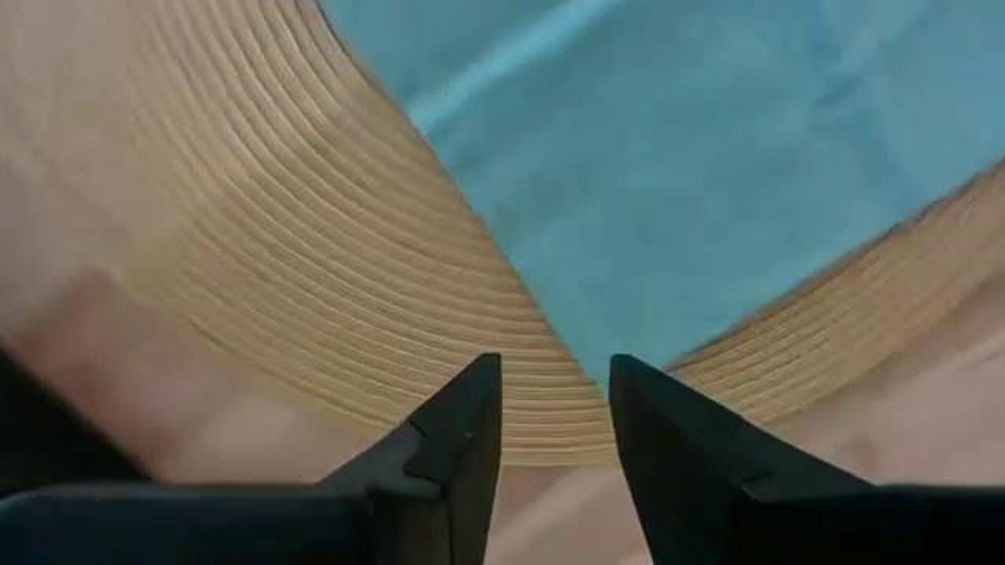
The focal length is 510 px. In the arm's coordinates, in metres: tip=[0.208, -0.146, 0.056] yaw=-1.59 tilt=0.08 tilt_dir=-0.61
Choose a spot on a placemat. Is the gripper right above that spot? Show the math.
Placemat: at (314, 298)
Where the gripper would land: (528, 288)
Gap right in the image ≈ -0.074 m
Gap up in the image ≈ -0.003 m
Image right, in the arm's axes = (cos(yaw), sin(yaw)) = (cos(-1.59), sin(-1.59)) = (-0.019, -1.000)
Image up, in the arm's axes = (-sin(yaw), cos(yaw)) = (1.000, -0.019)
Move = gap right × image right + gap up × image up = -0.074 × (-0.019, -1.000) + (-0.003) × (1.000, -0.019) = (-0.002, 0.074) m
New position = tip + move = (0.208, -0.146) + (-0.002, 0.074) = (0.206, -0.072) m
Length of the move = √((-0.002)² + 0.074²) = 0.074 m
Lined up (within 0.02 m)? 0.074 ≥ 0.02, so no
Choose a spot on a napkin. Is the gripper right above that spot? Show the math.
Napkin: at (690, 142)
Where the gripper would land: (528, 288)
Gap right in the image ≈ 0.050 m
Gap up in the image ≈ 0.049 m
Image right, in the arm's axes = (cos(yaw), sin(yaw)) = (cos(-1.59), sin(-1.59)) = (-0.019, -1.000)
Image up, in the arm's axes = (-sin(yaw), cos(yaw)) = (1.000, -0.019)
Move = gap right × image right + gap up × image up = 0.050 × (-0.019, -1.000) + 0.049 × (1.000, -0.019) = (0.048, -0.051) m
New position = tip + move = (0.208, -0.146) + (0.048, -0.051) = (0.256, -0.197) m
Length of the move = √(0.048² + (-0.051)²) = 0.070 m
Lined up (within 0.02 m)? 0.070 ≥ 0.02, so no
